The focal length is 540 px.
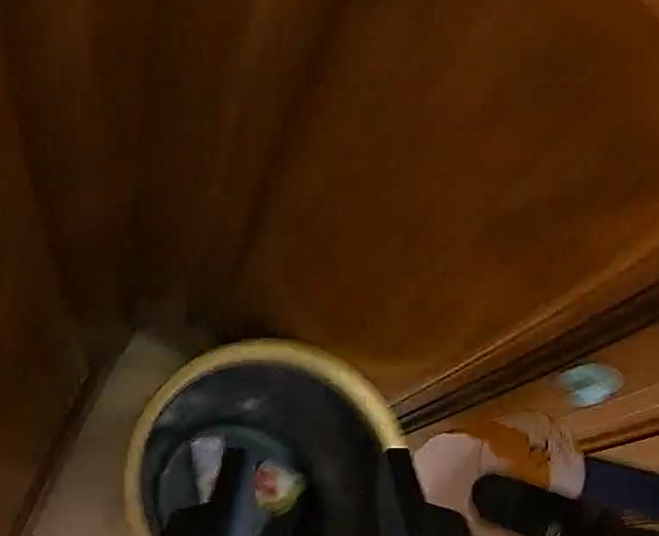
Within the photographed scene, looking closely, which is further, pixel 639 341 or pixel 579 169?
pixel 639 341

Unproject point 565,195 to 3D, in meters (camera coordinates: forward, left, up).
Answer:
(0.260, -0.123, 0.040)

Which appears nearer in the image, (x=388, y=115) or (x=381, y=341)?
(x=388, y=115)

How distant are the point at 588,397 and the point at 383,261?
8.22 inches

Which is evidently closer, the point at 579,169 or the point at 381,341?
the point at 579,169

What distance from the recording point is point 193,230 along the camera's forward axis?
1.487 feet

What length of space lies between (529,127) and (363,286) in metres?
0.210

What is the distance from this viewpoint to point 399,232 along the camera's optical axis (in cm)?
34.6

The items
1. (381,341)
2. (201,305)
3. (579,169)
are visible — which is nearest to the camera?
(579,169)

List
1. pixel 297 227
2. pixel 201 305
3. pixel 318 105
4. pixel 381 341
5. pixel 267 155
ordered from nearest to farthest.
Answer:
pixel 318 105 → pixel 267 155 → pixel 297 227 → pixel 381 341 → pixel 201 305

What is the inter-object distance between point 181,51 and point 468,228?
0.195 m

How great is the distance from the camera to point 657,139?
0.205m

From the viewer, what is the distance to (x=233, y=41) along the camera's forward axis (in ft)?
0.855

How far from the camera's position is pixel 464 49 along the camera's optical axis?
22.0 centimetres

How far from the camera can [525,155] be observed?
253 millimetres

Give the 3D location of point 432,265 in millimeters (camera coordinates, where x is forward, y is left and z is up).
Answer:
(360, -70, 2)

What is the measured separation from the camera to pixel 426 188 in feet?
0.996

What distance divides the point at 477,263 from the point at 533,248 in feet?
0.144

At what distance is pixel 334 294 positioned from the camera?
45.0 centimetres

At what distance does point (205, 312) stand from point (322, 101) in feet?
1.316

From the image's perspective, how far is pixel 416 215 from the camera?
0.327 m

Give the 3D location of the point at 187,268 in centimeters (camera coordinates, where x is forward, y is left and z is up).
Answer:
(53.3, 14.5, 0.1)

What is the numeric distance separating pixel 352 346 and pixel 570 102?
13.60 inches
